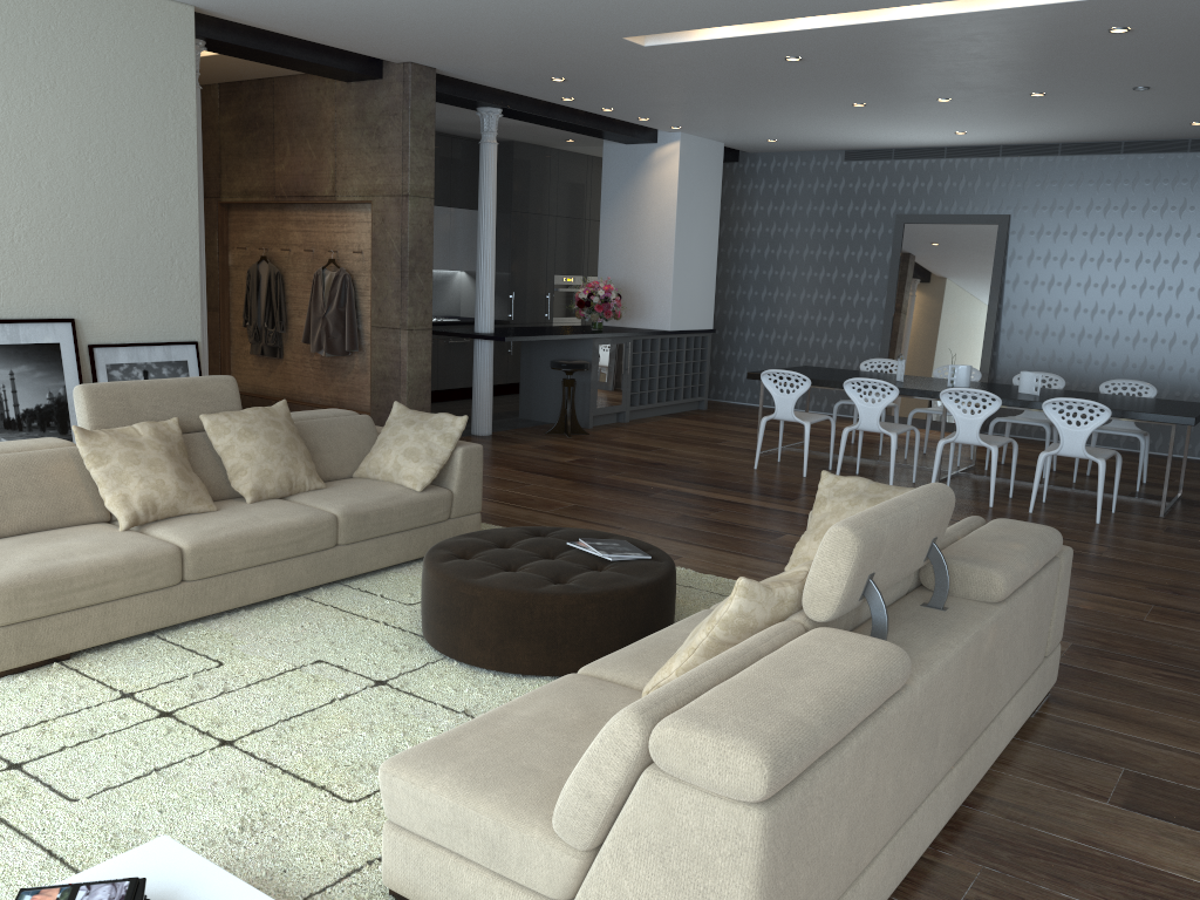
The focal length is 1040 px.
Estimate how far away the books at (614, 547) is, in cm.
439.4
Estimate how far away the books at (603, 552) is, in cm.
438.6
